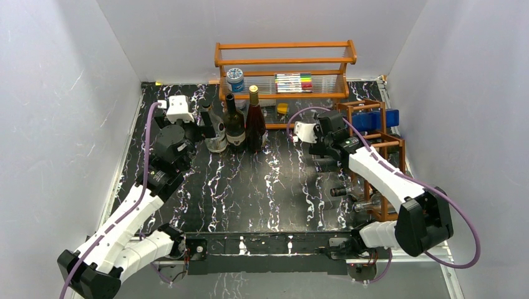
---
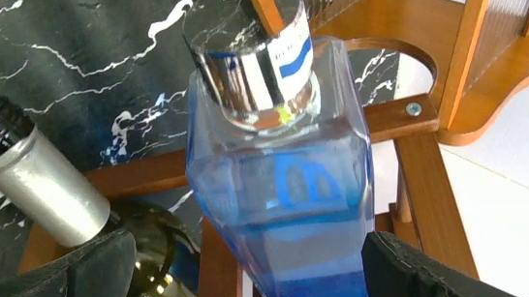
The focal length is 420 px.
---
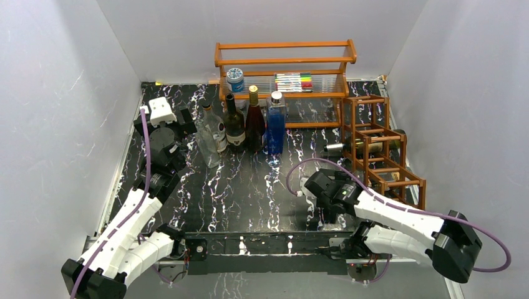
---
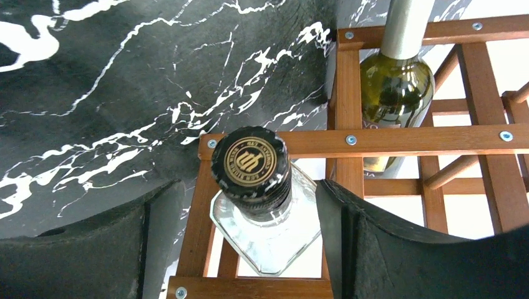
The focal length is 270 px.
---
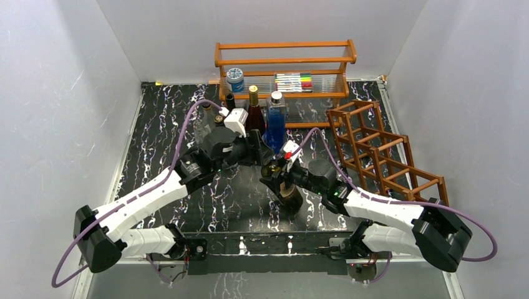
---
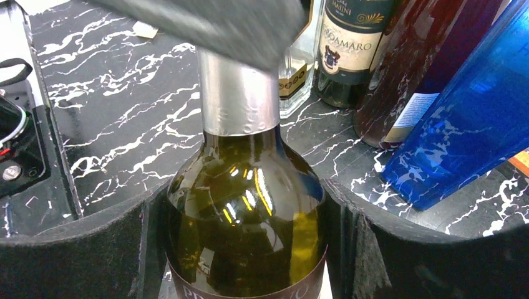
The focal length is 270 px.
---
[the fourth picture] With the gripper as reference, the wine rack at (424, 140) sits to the right.
